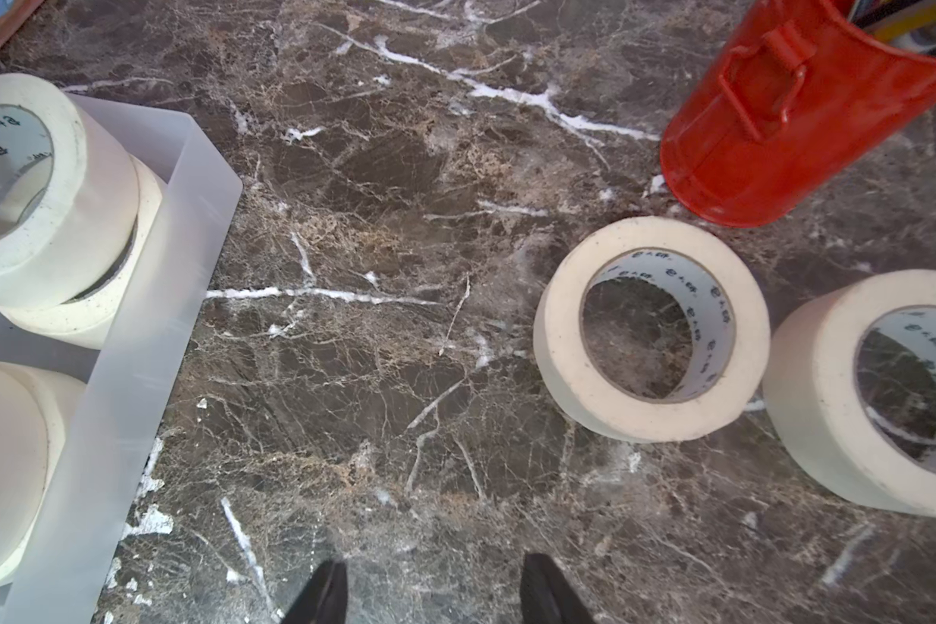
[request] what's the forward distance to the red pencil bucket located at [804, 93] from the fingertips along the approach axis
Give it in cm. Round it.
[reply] 14 cm from the fingertips.
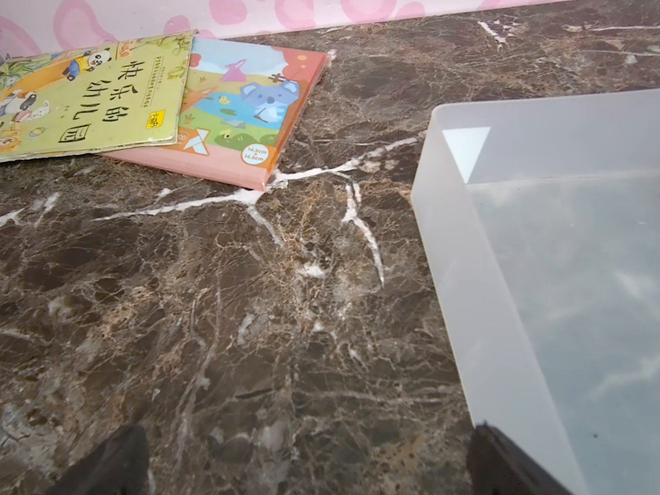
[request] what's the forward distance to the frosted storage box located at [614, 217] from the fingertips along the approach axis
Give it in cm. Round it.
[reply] 12 cm from the fingertips.
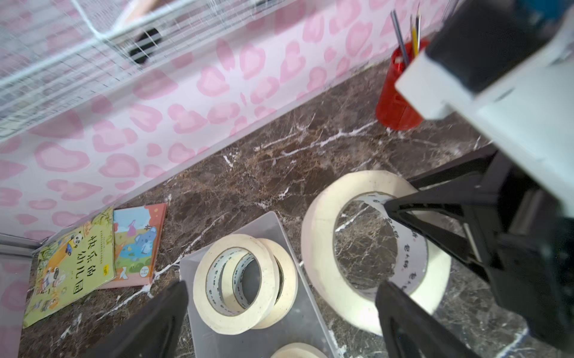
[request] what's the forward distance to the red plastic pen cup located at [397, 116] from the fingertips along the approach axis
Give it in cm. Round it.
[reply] 33 cm from the fingertips.
